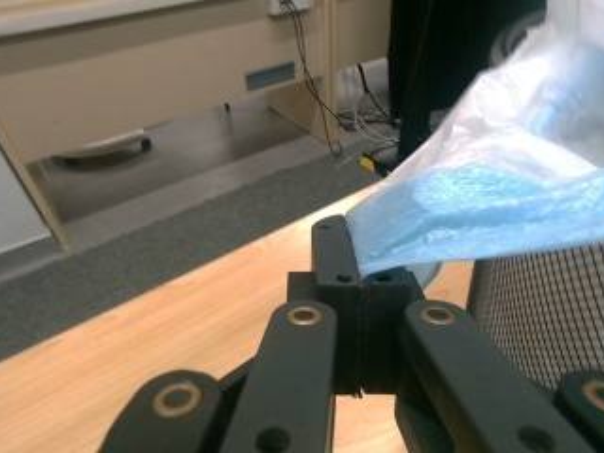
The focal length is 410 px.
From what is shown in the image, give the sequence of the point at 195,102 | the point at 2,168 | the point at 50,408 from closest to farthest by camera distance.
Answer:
the point at 50,408 < the point at 2,168 < the point at 195,102

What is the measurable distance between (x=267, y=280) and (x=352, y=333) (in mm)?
359

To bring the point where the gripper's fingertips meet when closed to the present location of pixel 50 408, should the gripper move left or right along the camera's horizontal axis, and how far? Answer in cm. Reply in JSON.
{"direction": "left", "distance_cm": 21.9}

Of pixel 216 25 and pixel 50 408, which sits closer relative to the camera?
pixel 50 408

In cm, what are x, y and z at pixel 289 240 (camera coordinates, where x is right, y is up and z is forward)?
(-1.4, -1.7, 48.6)

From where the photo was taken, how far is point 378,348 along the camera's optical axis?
8.2 cm

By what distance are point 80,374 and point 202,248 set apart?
1.011m

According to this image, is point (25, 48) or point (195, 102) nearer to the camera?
point (25, 48)

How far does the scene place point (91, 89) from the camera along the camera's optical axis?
1.231 metres

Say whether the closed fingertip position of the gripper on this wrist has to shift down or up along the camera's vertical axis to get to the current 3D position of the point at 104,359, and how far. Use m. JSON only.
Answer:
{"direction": "down", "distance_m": 0.114}

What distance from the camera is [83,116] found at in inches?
49.60

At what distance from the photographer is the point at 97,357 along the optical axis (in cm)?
37.2

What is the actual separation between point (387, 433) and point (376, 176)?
1.397m

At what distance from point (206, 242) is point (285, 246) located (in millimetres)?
953

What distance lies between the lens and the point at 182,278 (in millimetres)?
445

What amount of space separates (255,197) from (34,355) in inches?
47.96

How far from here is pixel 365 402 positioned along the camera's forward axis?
0.328 metres

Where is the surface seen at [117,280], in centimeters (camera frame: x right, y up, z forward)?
(-57.2, -16.7, 127.1)

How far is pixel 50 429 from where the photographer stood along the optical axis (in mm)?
324

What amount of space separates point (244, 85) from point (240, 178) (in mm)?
368

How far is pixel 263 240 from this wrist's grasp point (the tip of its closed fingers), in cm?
37.9

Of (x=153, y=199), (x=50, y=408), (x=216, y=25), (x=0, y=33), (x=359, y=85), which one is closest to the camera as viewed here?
(x=50, y=408)

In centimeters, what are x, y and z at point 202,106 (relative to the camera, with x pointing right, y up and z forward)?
(-35.3, 42.7, 145.7)

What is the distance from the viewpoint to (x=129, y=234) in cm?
143.4

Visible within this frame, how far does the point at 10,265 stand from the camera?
1344 mm

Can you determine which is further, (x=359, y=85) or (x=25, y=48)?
(x=359, y=85)

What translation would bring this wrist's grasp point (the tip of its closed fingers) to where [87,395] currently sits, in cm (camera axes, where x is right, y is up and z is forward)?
(-19.1, -13.6, 23.1)
